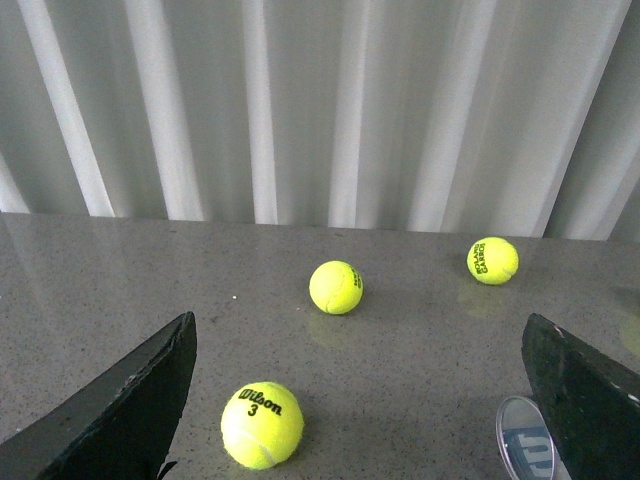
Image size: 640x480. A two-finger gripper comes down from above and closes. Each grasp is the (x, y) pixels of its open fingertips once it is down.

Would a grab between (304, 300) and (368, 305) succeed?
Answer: No

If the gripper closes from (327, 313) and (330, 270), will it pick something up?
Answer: Yes

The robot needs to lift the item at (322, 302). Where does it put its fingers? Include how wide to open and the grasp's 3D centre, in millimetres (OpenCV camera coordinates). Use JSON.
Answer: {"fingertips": [[302, 285], [370, 296]], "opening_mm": 86, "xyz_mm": [21, 56, 502]}

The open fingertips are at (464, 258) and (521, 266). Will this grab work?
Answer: Yes

